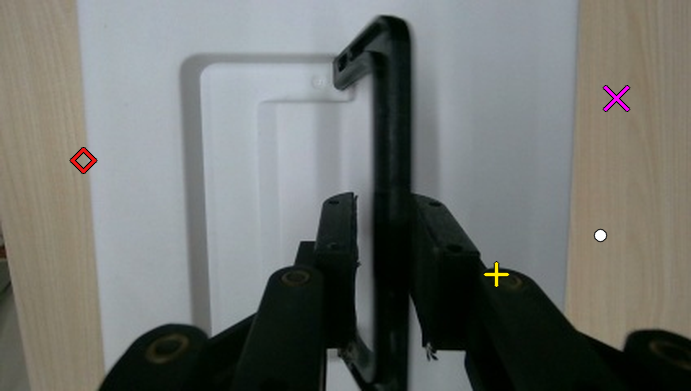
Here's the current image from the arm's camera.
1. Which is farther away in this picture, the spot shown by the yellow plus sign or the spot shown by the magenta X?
spot shown by the magenta X
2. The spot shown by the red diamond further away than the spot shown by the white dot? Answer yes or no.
No.
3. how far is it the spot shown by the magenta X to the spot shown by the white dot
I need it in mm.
111
